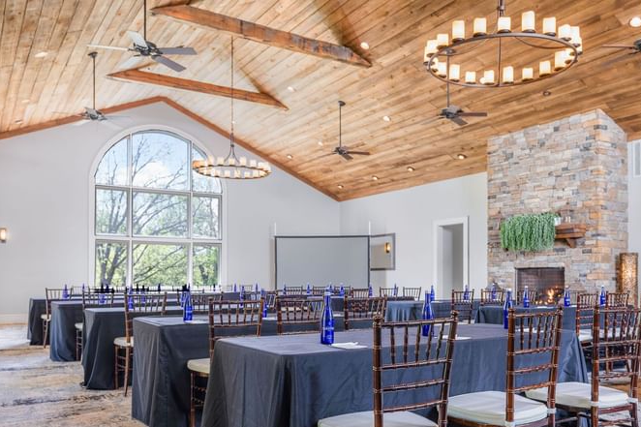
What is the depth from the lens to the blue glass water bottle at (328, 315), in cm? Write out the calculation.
Edge pixels: (327, 292), (327, 345)
True size across the view ≈ 25.2 cm
Size in pixels = 345 - 292 = 53 px
Focal length ≈ 610 px
Distance from the camera = focal length * true size / size in pixels = 610 * 25.2 / 53 = 290.0 cm
